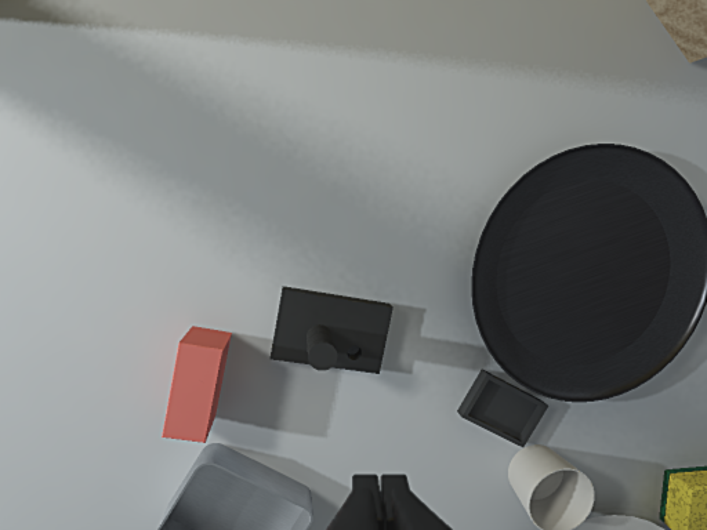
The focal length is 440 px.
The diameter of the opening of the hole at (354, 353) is 1.3 cm.
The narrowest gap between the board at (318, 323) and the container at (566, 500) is 16.8 cm.
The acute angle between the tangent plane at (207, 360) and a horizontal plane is 0°.
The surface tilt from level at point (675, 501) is 90°.
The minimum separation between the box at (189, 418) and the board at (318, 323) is 3.6 cm.
